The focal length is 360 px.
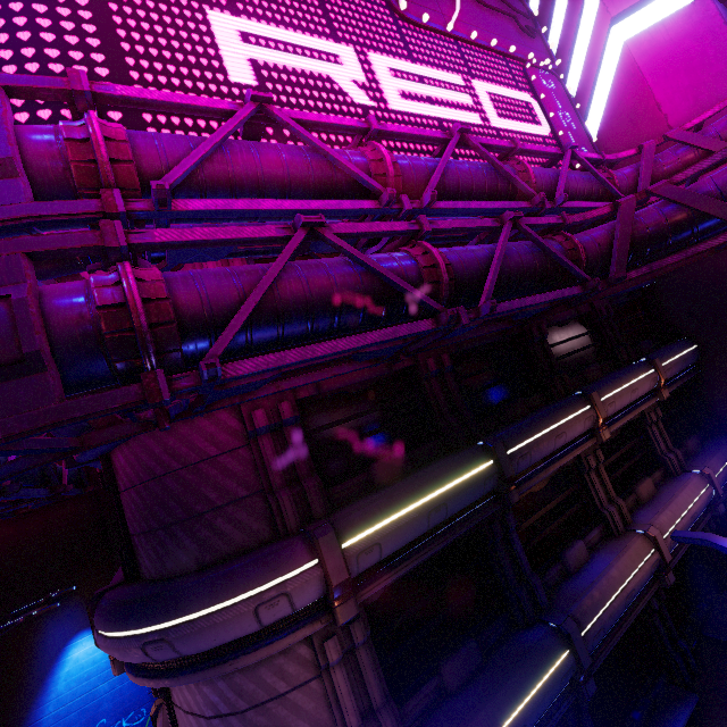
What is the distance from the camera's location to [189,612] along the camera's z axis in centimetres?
628

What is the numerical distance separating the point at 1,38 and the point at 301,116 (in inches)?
211

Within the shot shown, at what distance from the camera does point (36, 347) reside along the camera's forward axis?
3723 mm

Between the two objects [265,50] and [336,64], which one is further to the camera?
[336,64]

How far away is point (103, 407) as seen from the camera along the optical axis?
387 cm

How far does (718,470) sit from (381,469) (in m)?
15.0

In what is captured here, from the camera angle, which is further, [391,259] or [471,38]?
[471,38]

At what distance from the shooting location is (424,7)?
13.0 m

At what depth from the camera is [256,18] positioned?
905 centimetres

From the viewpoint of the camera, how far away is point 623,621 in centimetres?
1027

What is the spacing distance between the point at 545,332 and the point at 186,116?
12.3 m

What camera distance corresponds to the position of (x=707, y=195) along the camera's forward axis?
9.39 meters

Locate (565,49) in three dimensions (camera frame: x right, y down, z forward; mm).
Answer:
(10452, -16282, 18844)

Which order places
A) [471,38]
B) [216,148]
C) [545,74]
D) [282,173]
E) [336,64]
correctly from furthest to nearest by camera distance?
[545,74], [471,38], [336,64], [282,173], [216,148]

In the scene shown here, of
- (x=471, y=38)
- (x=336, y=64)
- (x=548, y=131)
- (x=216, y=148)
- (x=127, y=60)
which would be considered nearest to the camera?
(x=216, y=148)

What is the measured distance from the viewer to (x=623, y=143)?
1773cm

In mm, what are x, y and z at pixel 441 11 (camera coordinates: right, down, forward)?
(2885, -13034, 13477)

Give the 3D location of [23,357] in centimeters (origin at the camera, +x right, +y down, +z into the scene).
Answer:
(-349, -6, 373)

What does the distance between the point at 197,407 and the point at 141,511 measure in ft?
12.9

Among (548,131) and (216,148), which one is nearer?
(216,148)

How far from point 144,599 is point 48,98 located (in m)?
8.21

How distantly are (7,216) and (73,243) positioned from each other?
1017 millimetres

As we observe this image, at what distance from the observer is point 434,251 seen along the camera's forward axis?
6.87 metres
